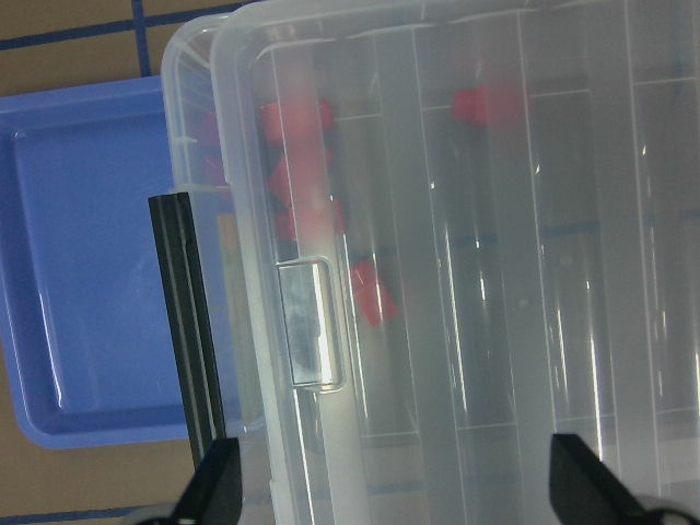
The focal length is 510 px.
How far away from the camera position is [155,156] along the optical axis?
0.47 meters

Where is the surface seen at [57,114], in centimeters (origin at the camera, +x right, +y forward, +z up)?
(-26.8, 45.9, 13.6)

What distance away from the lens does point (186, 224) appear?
0.973 ft

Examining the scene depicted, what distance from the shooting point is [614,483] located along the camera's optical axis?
0.380ft

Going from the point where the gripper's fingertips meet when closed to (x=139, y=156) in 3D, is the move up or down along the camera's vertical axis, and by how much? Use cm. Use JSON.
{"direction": "up", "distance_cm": 15.8}

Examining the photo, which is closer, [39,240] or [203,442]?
[203,442]

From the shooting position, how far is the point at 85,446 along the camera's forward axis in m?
0.48

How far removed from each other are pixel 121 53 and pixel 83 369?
11.96 inches

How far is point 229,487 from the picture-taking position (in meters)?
0.13

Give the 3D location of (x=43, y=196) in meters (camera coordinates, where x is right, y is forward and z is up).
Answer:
(-0.295, 0.482, 0.065)

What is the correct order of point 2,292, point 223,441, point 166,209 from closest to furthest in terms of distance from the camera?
1. point 223,441
2. point 166,209
3. point 2,292

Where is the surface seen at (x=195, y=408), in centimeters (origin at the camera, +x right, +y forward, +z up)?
(-9.6, 30.9, -8.8)

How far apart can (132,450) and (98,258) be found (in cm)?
19.4

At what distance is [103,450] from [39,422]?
65 millimetres

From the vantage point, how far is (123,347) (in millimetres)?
494

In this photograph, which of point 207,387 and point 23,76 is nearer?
point 207,387

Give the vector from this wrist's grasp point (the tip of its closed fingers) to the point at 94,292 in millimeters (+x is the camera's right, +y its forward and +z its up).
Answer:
(-262, 329, 30)

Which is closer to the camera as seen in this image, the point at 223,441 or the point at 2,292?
the point at 223,441

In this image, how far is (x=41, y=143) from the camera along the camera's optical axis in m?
0.48

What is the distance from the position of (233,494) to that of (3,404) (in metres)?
0.49

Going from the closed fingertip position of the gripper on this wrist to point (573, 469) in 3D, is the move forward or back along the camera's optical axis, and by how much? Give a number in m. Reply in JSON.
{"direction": "back", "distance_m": 0.032}

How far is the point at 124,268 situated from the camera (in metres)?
0.48

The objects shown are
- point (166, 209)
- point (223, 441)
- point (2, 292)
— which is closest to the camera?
point (223, 441)

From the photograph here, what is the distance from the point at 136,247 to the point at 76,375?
0.469 feet

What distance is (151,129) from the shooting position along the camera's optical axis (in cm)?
47.1

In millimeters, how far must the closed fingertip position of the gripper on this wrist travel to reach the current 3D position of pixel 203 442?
189
